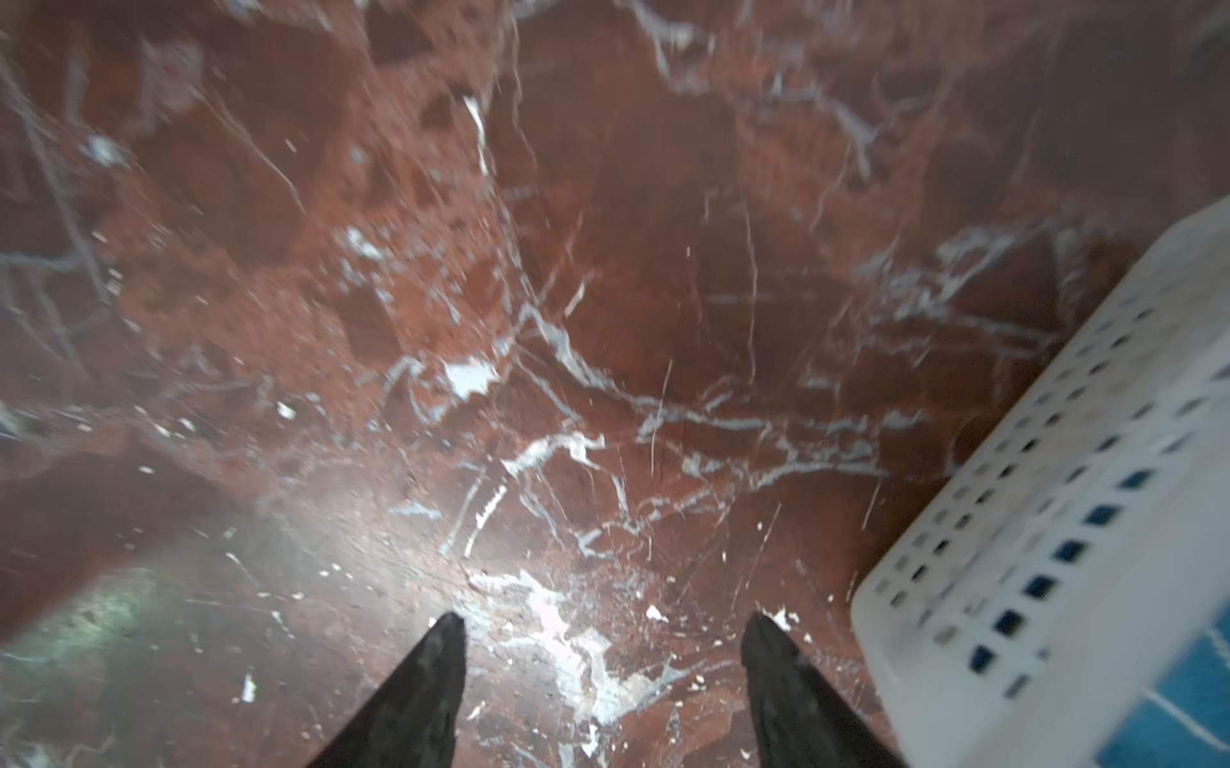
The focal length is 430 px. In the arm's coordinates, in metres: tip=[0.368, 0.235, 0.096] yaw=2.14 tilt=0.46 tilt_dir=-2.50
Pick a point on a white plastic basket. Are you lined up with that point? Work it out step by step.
White plastic basket: pixel (1052, 580)
Spot straight below the gripper: (603, 515)
Gap right in the picture ≈ 0.110 m
Gap up in the picture ≈ 0.005 m, after correcting for the viewing angle (in raw pixels, the point is below the landing spot)
Picture right, in the arm's axes = (cos(yaw), sin(yaw)) = (cos(2.14), sin(2.14)) = (-0.539, 0.842)
Picture up, in the arm's axes = (-sin(yaw), cos(yaw)) = (-0.842, -0.539)
Move = gap right * picture right + gap up * picture up = 0.110 * (-0.539, 0.842) + 0.005 * (-0.842, -0.539) = (-0.064, 0.090) m
Target = tip + move = (0.368, 0.235) + (-0.064, 0.090) = (0.304, 0.325) m
Length of the move = sqrt((-0.064)^2 + 0.090^2) = 0.110 m
Lined up (within 0.02 m)? 0.110 >= 0.02, so no
